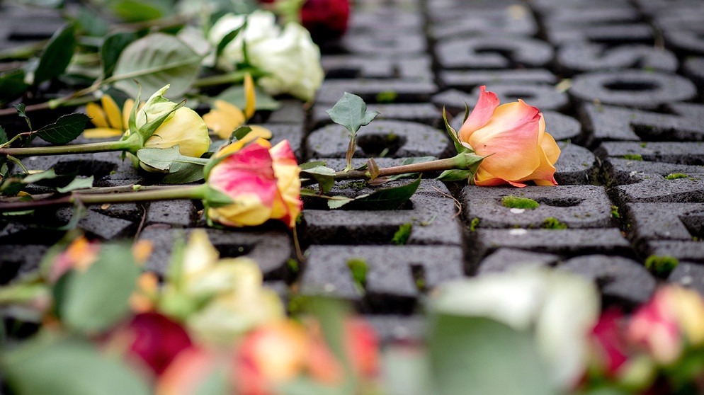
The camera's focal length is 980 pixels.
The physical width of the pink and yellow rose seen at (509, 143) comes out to 2 inches.
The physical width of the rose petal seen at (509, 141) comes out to 2 inches.
